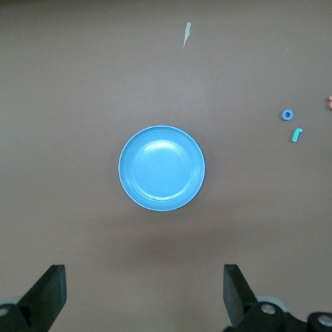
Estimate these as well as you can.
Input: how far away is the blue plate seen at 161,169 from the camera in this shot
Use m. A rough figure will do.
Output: I'd estimate 0.63 meters.
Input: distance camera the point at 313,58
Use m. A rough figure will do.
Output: Close to 0.61 meters.
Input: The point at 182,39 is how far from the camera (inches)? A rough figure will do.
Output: Close to 24 inches.
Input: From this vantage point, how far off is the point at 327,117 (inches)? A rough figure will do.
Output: 24 inches or so.
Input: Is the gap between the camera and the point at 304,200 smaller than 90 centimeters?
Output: Yes.
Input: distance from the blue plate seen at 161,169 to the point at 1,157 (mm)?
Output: Close to 390 millimeters.
